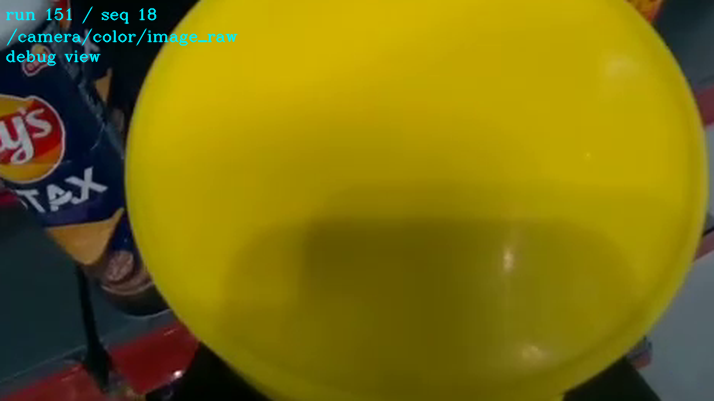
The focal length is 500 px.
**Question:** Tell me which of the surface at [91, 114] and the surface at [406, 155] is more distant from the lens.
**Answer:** the surface at [91, 114]

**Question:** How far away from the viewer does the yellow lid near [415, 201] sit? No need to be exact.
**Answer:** approximately 6 centimeters

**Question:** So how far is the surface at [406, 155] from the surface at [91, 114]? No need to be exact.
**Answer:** approximately 22 centimeters

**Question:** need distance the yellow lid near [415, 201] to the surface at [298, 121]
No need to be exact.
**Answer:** approximately 2 centimeters

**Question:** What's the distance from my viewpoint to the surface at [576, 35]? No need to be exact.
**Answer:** approximately 7 centimeters

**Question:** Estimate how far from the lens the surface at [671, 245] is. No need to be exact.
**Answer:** approximately 6 centimeters

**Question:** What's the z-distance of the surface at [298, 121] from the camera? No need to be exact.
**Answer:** approximately 7 centimeters

